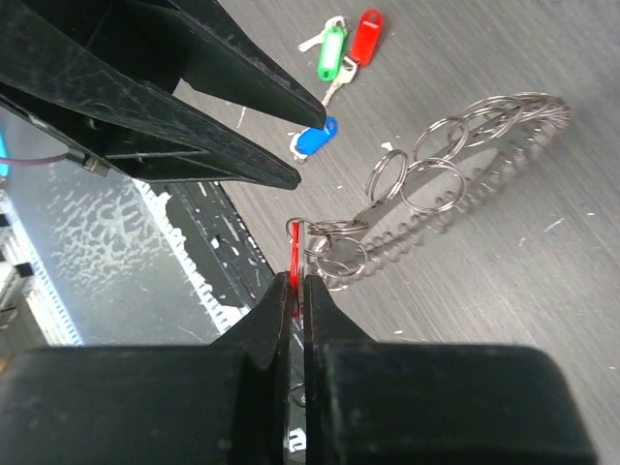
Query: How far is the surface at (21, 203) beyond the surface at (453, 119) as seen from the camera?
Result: Approximately 402 millimeters.
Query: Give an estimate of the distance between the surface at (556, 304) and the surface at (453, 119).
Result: Approximately 175 millimeters.
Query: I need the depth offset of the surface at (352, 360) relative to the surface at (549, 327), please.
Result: Approximately -279 millimeters.
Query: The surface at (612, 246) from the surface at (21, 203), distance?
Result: Approximately 884 millimeters.
